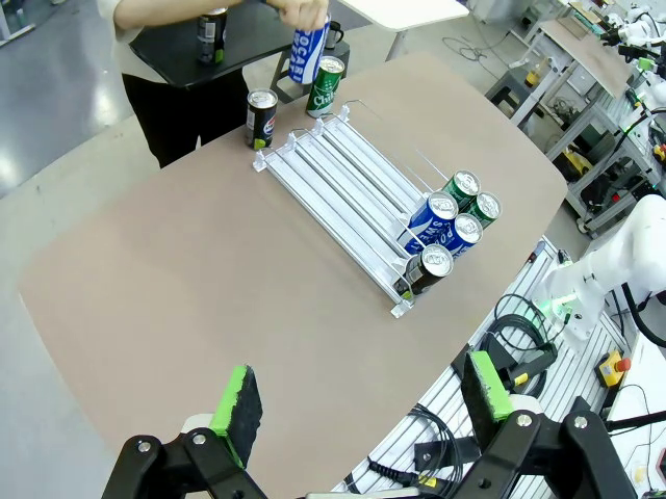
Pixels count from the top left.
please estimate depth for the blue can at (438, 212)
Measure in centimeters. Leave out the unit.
55.1

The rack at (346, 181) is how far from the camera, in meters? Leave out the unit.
0.702

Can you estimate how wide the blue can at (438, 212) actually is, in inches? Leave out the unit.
2.0

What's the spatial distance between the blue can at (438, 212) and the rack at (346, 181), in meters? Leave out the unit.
0.215

